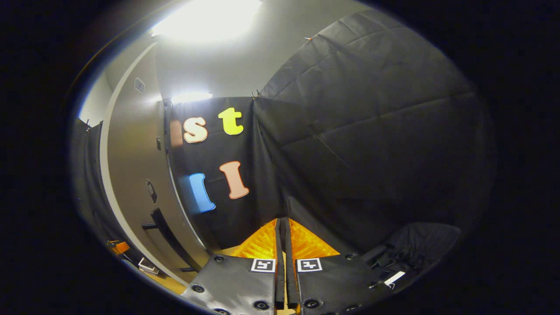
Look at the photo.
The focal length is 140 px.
In camera coordinates, the spot at x=367, y=207 has a depth of 53.0 cm.
Relative to the camera, the spot at x=317, y=202 sits at a depth of 83.5 cm.
Along the camera's viewing axis, the spot at x=253, y=110 is 130.0 cm out.
The actual distance between the spot at x=367, y=207 and the spot at x=253, y=110 is close to 131.8 cm.
The nearer to the camera, of the spot at x=253, y=131 and the spot at x=312, y=199, is the spot at x=312, y=199.
The straight-line distance between the spot at x=312, y=199 and the spot at x=191, y=137 is 99.2 cm.
